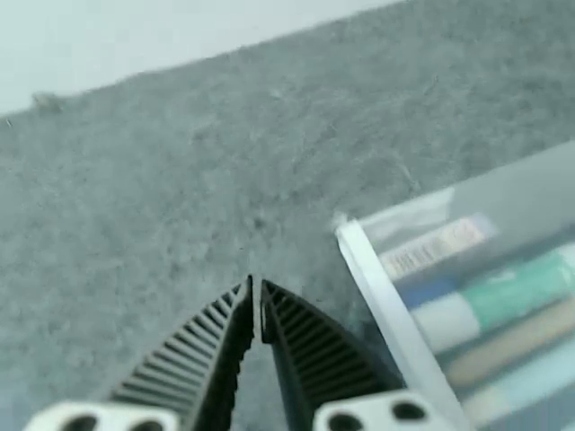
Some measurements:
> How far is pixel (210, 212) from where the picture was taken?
28 centimetres, roughly.
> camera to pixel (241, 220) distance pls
That's 27 centimetres.
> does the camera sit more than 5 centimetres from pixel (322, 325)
yes
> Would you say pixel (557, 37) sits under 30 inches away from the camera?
yes
